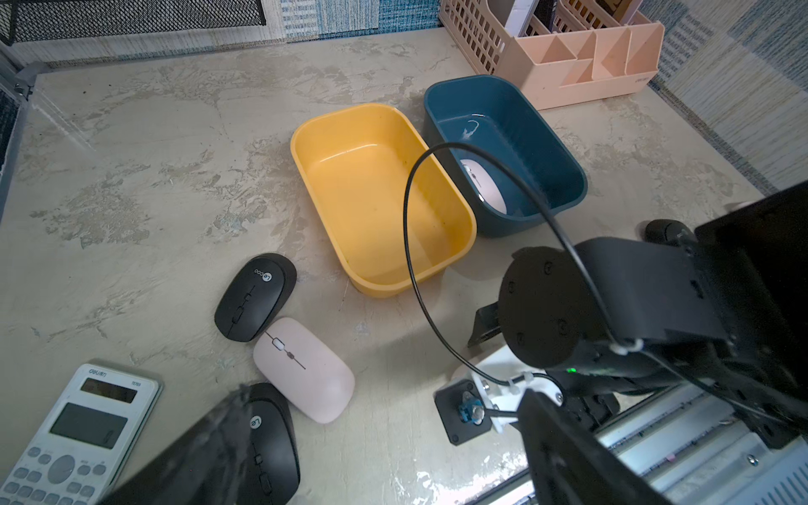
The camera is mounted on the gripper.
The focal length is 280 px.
**Question:** Compared with the white-and-grey calculator, is the yellow bin @ (357, 148) further right or left in the photo? Return JSON.
**Answer:** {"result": "right"}

**Question:** i want the pale pink oval plastic mouse @ (301, 367) where the yellow bin @ (357, 148) is. how far left/right, up/down and forward/back in camera terms? (Unit: cm) Round it. Count left and down and forward as positive. Return JSON.
**Answer:** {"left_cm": -4, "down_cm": -25, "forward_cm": 15}

**Question:** relative to the white-and-grey calculator, is the pale pink oval plastic mouse down or up in the photo
Return JSON.
**Answer:** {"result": "up"}

